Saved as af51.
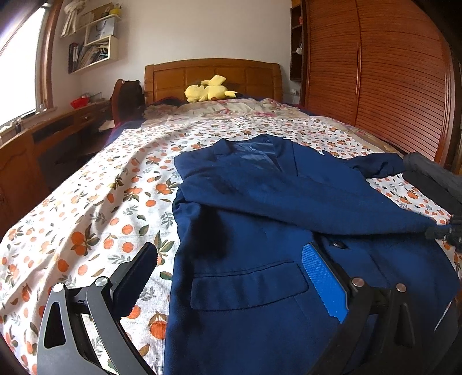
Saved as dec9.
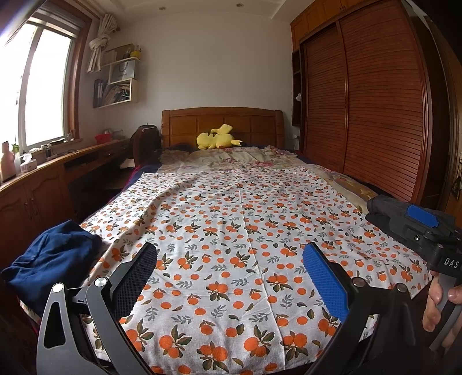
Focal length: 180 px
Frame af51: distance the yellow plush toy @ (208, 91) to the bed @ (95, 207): 60.9 inches
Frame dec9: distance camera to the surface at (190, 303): 12.3 inches
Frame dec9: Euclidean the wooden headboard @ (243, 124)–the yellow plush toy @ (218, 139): 16.1 inches
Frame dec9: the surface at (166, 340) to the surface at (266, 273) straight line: 10.8 inches
